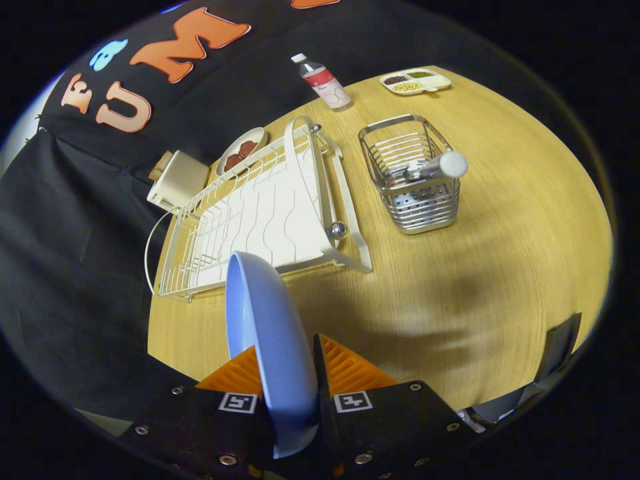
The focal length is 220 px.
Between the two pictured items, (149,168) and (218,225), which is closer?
(218,225)

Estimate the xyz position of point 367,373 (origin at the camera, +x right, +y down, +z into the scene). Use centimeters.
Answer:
(2.7, 7.7, 9.0)

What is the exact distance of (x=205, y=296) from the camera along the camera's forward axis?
1.320ft

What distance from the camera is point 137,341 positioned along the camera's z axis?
27.18 inches

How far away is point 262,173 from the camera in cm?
46.2

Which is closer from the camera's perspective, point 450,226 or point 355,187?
point 450,226

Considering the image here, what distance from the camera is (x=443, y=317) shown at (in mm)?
195

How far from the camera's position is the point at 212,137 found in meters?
0.697

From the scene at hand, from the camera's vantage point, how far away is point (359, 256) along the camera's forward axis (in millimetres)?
273

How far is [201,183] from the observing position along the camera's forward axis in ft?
2.062

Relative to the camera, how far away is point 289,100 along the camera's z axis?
0.561 meters

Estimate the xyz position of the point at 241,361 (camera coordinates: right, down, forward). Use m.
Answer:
(-0.041, 0.077, 0.097)

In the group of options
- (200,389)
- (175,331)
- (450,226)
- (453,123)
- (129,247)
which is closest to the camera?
(200,389)

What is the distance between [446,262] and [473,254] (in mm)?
37

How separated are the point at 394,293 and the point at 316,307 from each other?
10.5 cm

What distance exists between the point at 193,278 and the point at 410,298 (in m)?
0.462

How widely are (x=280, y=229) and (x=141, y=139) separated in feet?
2.930
